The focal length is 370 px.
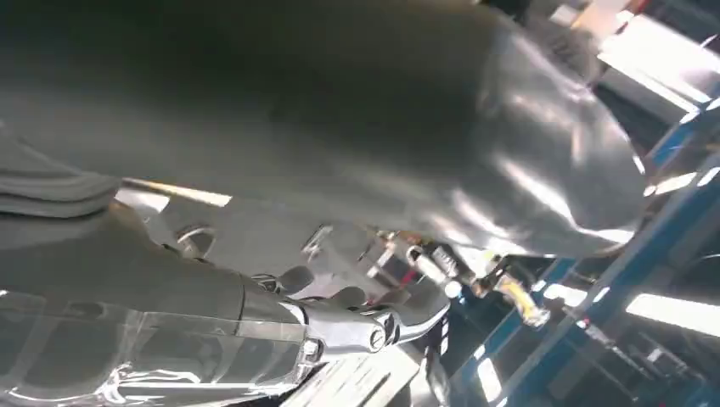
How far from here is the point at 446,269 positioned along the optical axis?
2.066m

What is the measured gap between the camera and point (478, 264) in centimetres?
200.7

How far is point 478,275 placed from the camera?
2.015 metres

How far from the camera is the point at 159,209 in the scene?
163.9 cm
